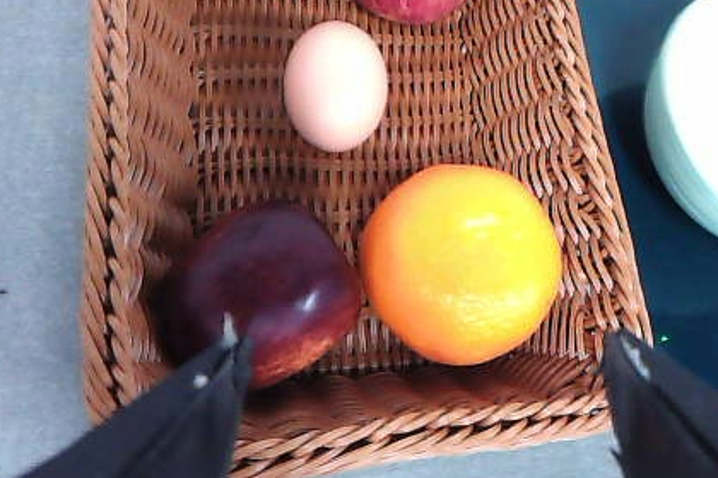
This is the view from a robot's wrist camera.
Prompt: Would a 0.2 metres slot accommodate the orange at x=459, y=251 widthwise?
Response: Yes.

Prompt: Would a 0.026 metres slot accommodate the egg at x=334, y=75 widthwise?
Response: No.

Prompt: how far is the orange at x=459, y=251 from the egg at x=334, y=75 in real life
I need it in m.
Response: 0.091 metres.

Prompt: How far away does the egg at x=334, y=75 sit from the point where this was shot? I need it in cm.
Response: 31.4 centimetres.

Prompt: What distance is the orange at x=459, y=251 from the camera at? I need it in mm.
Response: 278 millimetres.

